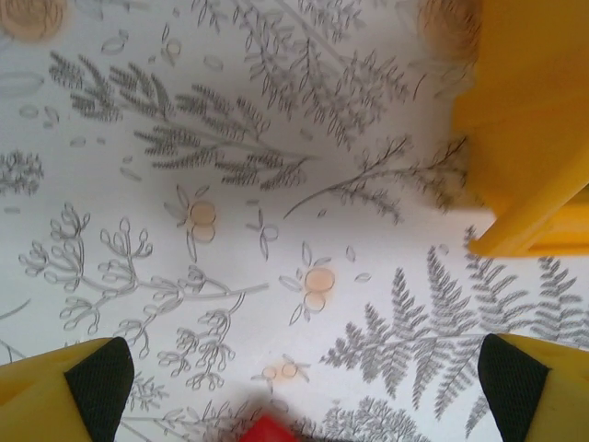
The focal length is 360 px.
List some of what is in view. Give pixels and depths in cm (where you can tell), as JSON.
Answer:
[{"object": "red brick", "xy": [268, 429]}, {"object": "matte floral table", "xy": [231, 231], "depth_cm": 15.3}]

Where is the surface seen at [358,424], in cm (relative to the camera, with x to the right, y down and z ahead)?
(2.9, 9.5, 16.8)

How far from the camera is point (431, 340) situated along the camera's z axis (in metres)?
0.166

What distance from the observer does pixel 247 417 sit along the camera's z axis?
16.3 cm

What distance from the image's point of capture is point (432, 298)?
6.46 inches

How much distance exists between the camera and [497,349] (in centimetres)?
8.6

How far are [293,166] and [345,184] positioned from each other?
2.4cm

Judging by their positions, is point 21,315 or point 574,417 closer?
point 574,417

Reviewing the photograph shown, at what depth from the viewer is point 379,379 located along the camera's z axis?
0.545ft

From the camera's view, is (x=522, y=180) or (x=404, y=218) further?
(x=404, y=218)

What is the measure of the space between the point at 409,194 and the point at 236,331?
0.097m

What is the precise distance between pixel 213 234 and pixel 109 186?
0.152ft

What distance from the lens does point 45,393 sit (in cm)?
6.5

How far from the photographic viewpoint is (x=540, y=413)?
7.1 centimetres

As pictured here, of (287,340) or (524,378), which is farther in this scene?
(287,340)

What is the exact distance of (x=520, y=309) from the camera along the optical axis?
6.62 inches

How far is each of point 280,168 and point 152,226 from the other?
0.059 m

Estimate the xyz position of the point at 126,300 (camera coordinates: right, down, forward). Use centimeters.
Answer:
(-7.3, 3.4, 15.3)
